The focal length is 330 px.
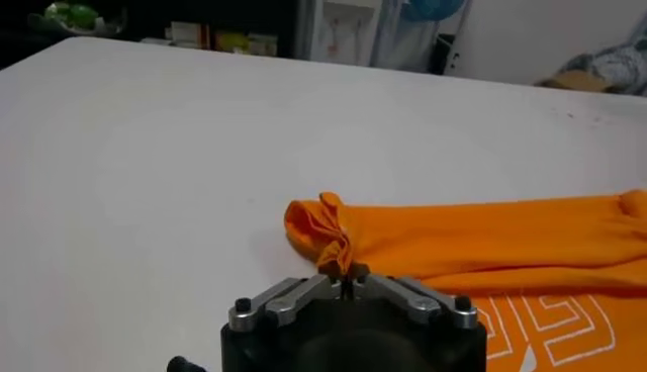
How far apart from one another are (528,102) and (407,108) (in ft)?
0.912

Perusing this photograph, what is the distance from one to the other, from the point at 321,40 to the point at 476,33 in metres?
1.060

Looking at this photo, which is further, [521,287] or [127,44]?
[127,44]

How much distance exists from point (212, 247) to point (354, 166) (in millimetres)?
170

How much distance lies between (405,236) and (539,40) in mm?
2379

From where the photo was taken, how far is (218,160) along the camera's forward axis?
12.76 inches

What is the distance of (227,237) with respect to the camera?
0.246m

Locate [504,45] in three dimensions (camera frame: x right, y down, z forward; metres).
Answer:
(1.107, -0.888, 2.044)

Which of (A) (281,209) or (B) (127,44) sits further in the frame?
(B) (127,44)

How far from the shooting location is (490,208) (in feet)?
1.003

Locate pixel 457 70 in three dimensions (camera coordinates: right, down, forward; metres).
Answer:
(0.832, -0.755, 2.102)

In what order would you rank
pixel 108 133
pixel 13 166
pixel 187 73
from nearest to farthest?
pixel 13 166 → pixel 108 133 → pixel 187 73

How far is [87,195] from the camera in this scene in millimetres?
261

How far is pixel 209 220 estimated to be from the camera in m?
0.256

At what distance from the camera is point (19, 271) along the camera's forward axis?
20.1cm

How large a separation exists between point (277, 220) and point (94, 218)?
0.439 ft

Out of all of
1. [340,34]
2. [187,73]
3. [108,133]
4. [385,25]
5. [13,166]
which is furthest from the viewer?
[385,25]

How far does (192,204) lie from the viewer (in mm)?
268

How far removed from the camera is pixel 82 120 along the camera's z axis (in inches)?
13.70

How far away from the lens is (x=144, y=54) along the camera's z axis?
0.534m

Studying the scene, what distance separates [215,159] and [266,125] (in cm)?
9.1

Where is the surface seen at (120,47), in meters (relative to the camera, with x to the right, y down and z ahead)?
(-0.340, -0.235, 0.543)
